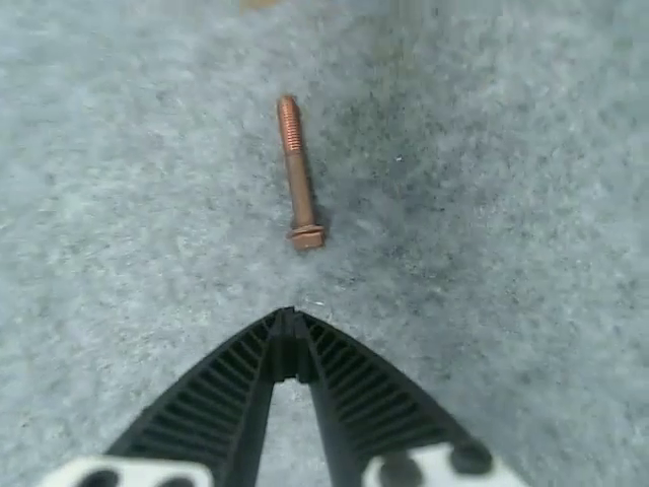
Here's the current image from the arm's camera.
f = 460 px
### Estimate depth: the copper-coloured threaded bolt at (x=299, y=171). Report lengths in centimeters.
21.8 centimeters

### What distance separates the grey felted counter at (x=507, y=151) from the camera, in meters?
0.220 meters

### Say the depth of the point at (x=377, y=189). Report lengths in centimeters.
22.4 centimeters

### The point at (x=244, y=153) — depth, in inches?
9.1 inches

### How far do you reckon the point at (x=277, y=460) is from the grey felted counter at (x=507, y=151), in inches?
7.3 inches

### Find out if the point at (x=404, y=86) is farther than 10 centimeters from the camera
yes

